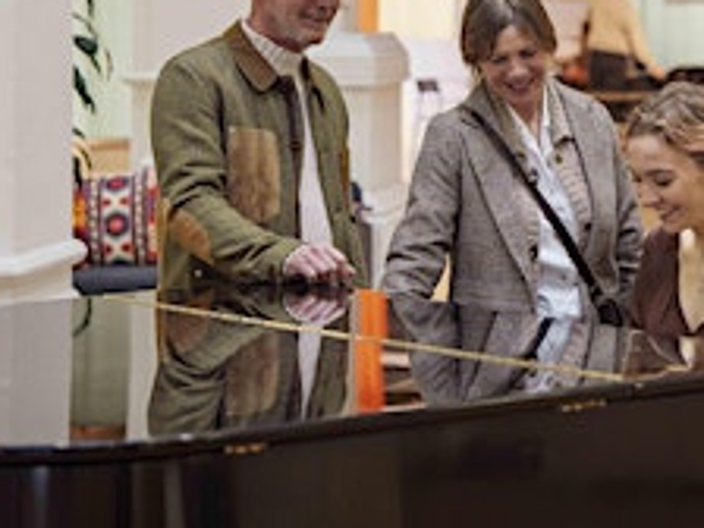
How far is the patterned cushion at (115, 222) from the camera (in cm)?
808.6
